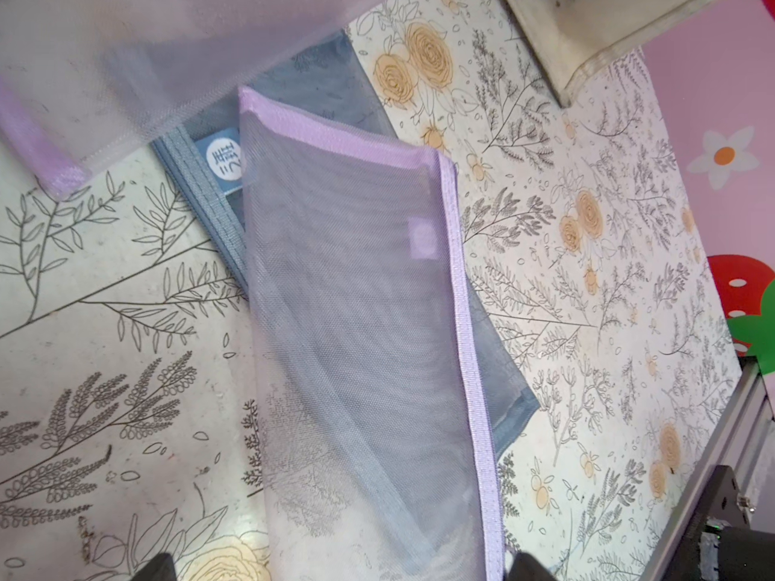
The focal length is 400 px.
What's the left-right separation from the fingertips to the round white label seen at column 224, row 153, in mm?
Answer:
left 50 mm
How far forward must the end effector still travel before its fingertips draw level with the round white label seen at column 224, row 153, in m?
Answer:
0.115 m
